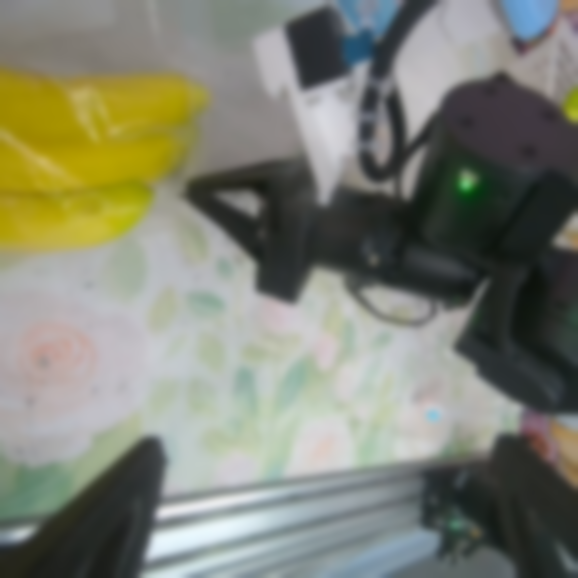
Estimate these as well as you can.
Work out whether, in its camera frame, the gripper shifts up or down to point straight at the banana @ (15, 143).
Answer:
Up.
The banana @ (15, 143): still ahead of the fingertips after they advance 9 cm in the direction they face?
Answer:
Yes
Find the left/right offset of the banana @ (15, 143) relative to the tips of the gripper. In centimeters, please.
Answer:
17.2 cm to the left.
